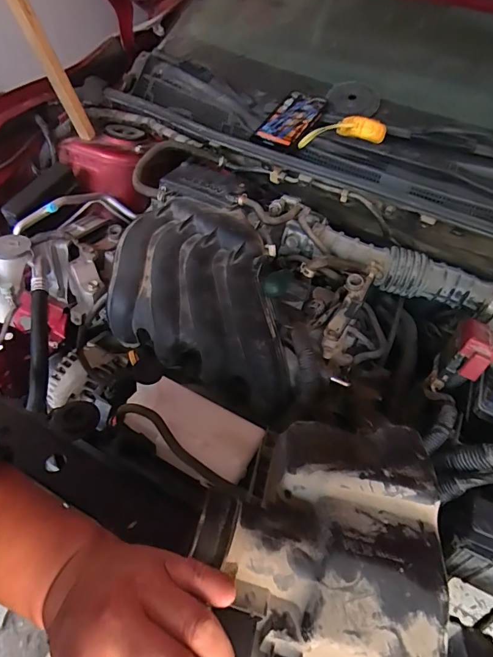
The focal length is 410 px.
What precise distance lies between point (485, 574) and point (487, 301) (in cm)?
42.0

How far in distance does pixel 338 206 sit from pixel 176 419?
512 millimetres

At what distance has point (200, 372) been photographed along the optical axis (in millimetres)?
605

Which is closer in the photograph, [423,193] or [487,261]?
[423,193]

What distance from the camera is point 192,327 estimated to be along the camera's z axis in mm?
591

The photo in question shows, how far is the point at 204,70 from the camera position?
837 millimetres

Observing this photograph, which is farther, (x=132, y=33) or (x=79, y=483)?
(x=132, y=33)

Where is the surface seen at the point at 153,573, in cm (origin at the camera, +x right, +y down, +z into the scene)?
(-6.1, 16.0, 26.8)

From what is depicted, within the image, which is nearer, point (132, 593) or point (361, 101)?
point (132, 593)

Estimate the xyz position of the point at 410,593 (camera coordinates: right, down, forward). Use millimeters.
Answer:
(119, 192, 298)

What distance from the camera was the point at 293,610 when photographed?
0.305 metres

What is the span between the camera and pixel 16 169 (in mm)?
816

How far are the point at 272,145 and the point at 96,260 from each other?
1.208 ft

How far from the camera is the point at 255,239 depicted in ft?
2.129

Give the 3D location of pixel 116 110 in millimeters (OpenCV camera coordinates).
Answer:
(-271, -456, 857)

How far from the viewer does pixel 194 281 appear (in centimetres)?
62.1

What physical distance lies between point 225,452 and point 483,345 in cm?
35.7

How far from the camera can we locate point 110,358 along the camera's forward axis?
695 mm

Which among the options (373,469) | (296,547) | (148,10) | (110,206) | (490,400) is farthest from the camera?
(148,10)

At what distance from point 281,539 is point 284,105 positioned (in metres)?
0.719

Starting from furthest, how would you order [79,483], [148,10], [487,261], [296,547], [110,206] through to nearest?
[148,10] → [110,206] → [487,261] → [79,483] → [296,547]

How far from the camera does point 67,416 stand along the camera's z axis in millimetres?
485

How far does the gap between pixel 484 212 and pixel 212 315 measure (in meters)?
0.460
